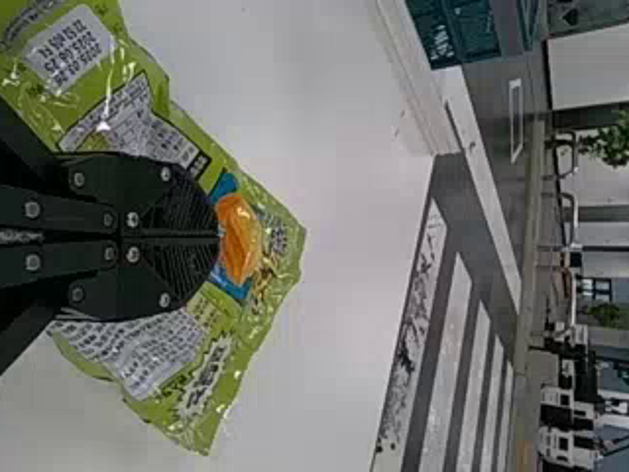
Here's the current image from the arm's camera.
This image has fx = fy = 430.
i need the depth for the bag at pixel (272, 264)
About 28.6 centimeters.

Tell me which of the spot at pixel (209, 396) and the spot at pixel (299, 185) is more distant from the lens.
The spot at pixel (299, 185).

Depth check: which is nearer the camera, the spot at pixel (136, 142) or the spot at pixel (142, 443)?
The spot at pixel (136, 142).

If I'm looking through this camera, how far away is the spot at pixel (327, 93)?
About 42.8 centimeters.

